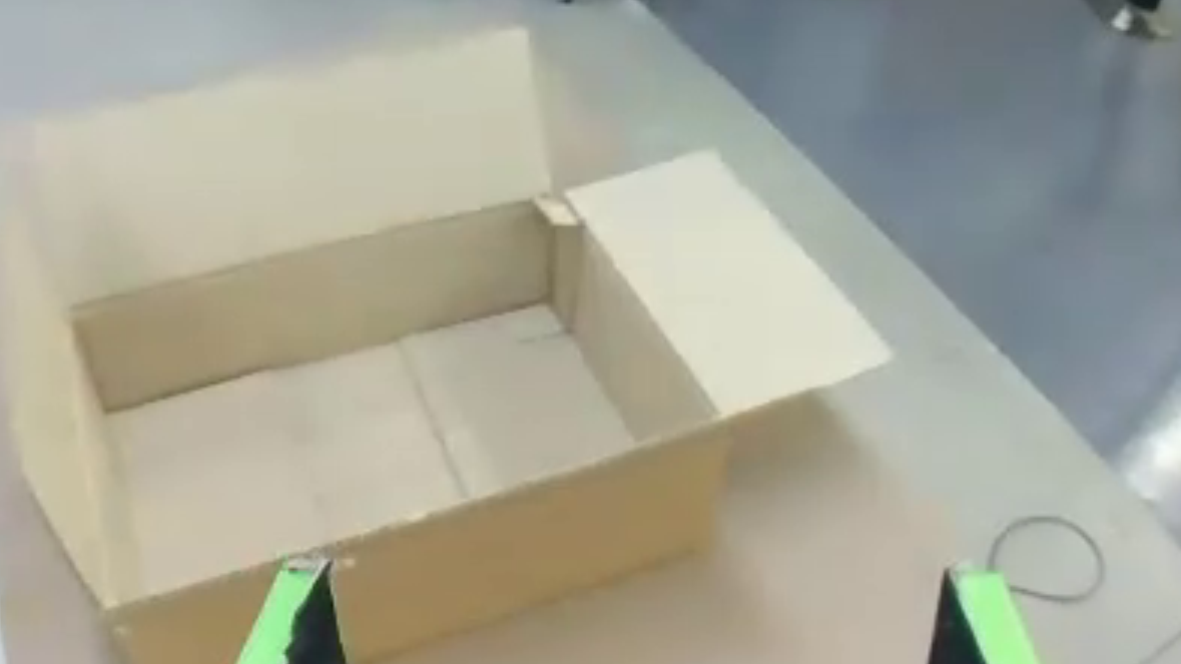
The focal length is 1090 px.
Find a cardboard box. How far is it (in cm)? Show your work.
Location: (314, 316)
Endpoints: (370, 55), (498, 614)
Size in the image = √((498 − 370)² + (614 − 55)²) = 573 px
Physical size ≈ 36.8 cm
Distance = focal length × physical size ÷ size in the image = 1090 × 36.8 ÷ 573 = 70.0 cm
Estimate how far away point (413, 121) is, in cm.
72.6
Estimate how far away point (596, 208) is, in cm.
76.0
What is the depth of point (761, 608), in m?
0.65
